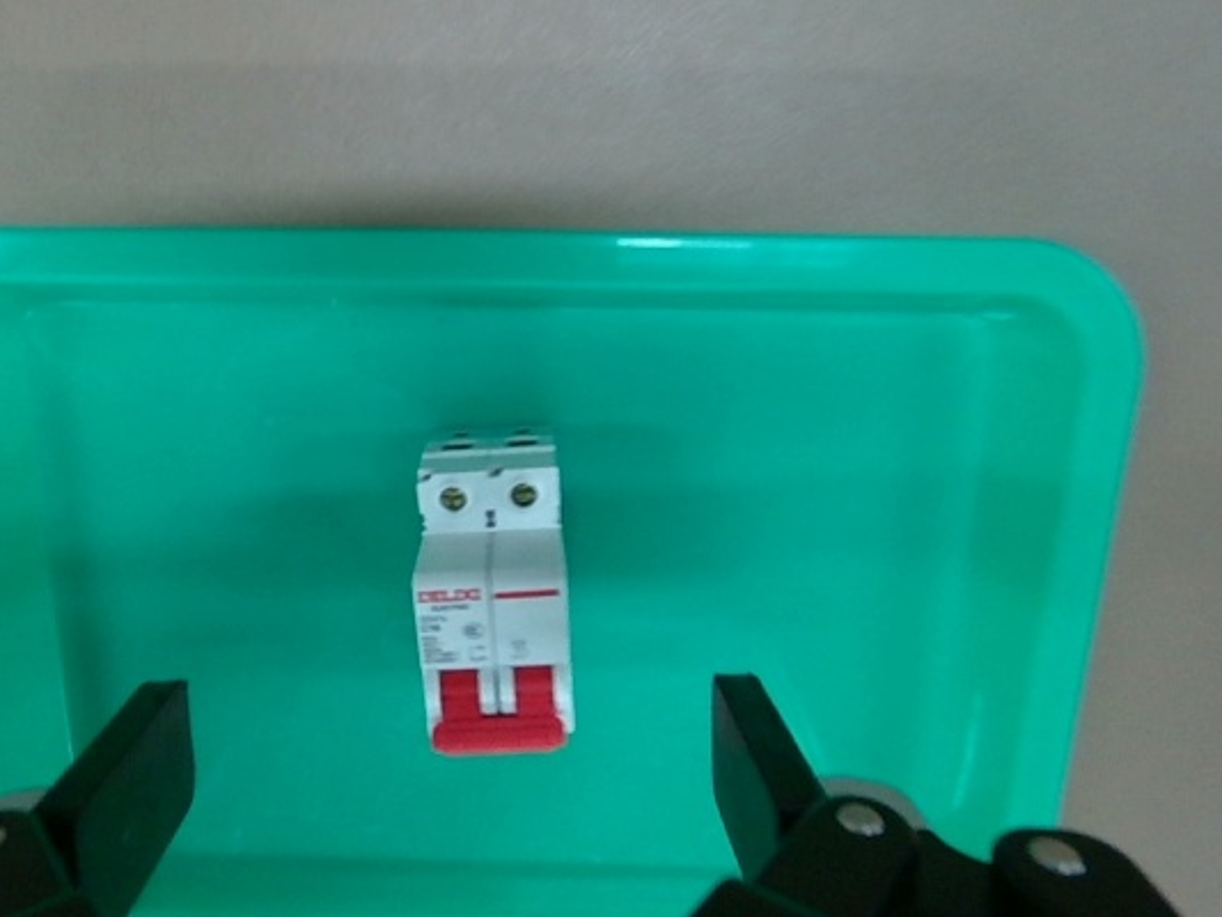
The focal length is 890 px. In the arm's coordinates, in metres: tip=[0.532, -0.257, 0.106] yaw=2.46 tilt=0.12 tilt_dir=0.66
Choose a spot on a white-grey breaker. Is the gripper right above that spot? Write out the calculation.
White-grey breaker: pixel (498, 592)
Where the gripper would land: (468, 570)
Error right in the image ≈ 0.008 m
Error up in the image ≈ -0.005 m
Image right, in the arm's axes = (cos(yaw), sin(yaw)) = (cos(2.46), sin(2.46)) = (-0.777, 0.630)
Image up, in the arm's axes = (-sin(yaw), cos(yaw)) = (-0.630, -0.777)
Move = error right × image right + error up × image up = 0.008 × (-0.777, 0.630) + (-0.005) × (-0.630, -0.777) = (-0.003, 0.009) m
Target = tip + move = (0.532, -0.257) + (-0.003, 0.009) = (0.529, -0.248) m
Distance to move = √((-0.003)² + 0.009²) = 0.009 m
Lined up (within 0.02 m)? 0.009 < 0.02, so yes
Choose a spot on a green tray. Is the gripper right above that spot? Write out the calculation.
Green tray: pixel (803, 461)
Where the gripper would land: (468, 570)
Error right in the image ≈ 0.097 m
Error up in the image ≈ 0.007 m
Image right, in the arm's axes = (cos(yaw), sin(yaw)) = (cos(2.46), sin(2.46)) = (-0.777, 0.630)
Image up, in the arm's axes = (-sin(yaw), cos(yaw)) = (-0.630, -0.777)
Move = error right × image right + error up × image up = 0.097 × (-0.777, 0.630) + 0.007 × (-0.630, -0.777) = (-0.080, 0.056) m
Target = tip + move = (0.532, -0.257) + (-0.080, 0.056) = (0.452, -0.201) m
Distance to move = √((-0.080)² + 0.056²) = 0.098 m
Lined up (within 0.02 m)? 0.098 ≥ 0.02, so no
